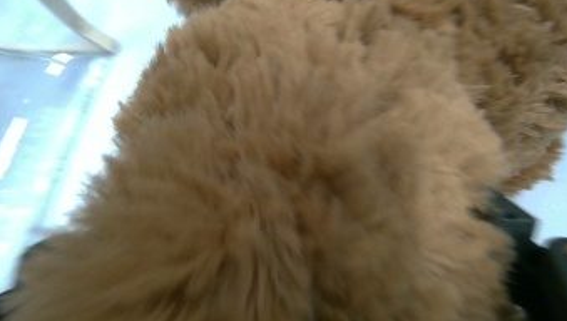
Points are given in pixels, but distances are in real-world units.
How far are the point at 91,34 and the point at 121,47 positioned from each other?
2.2cm

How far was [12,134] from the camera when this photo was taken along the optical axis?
0.226 m

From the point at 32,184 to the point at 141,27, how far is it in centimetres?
12.8

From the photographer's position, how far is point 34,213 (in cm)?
20.3

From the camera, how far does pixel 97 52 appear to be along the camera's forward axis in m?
0.246

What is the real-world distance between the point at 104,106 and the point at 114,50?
0.146 feet

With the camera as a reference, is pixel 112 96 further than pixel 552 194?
Yes

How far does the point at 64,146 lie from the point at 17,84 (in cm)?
7.1

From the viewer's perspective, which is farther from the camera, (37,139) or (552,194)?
(37,139)

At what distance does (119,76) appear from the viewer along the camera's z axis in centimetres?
23.6

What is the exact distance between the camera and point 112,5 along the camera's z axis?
0.264 meters

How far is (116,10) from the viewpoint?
0.859 ft

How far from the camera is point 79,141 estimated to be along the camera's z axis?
0.219 m

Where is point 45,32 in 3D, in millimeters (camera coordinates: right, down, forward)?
(-176, -95, 255)

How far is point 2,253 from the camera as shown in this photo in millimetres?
195

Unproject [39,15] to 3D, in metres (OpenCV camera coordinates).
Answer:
(-0.188, -0.111, 0.263)

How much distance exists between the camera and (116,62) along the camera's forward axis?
0.792 ft

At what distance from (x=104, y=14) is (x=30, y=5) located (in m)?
0.067

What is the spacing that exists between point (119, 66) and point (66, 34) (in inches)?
2.15

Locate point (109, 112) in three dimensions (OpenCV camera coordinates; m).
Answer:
(-0.112, -0.031, 0.225)
